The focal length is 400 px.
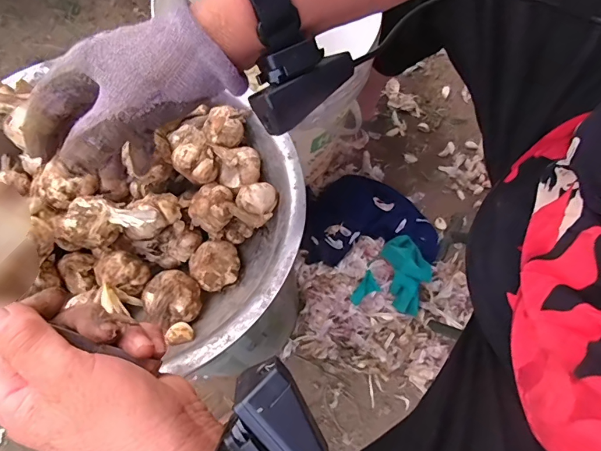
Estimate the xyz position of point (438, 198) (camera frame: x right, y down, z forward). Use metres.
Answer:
(0.286, -0.055, 0.836)

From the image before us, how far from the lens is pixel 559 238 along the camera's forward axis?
29.4 cm

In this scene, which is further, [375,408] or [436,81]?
[436,81]

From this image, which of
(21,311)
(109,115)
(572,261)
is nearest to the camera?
(21,311)

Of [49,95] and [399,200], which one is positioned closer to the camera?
[49,95]

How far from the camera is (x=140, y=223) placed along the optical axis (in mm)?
365

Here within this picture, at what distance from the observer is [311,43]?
25.1 cm

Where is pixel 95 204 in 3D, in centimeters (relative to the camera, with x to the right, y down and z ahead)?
(-18.9, -2.0, 37.2)

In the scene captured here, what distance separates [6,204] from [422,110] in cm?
78.6

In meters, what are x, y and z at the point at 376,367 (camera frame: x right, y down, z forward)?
(0.135, 0.253, 0.716)

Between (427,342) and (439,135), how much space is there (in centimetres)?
43.5

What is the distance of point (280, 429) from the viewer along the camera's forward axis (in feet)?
0.684

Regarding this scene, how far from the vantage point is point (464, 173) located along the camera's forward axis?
2.779 ft

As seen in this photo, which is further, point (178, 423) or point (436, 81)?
point (436, 81)

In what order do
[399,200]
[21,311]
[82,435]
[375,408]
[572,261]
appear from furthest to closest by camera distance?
[399,200] > [375,408] > [572,261] > [21,311] > [82,435]

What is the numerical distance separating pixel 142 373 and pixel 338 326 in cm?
55.7

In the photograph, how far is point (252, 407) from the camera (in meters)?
0.203

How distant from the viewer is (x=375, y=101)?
0.898m

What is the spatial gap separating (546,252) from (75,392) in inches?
12.24

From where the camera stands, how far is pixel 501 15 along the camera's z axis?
41.1cm

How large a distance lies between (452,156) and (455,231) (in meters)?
0.169

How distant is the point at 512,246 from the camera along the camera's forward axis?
355 mm

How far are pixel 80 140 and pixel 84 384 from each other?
5.63 inches
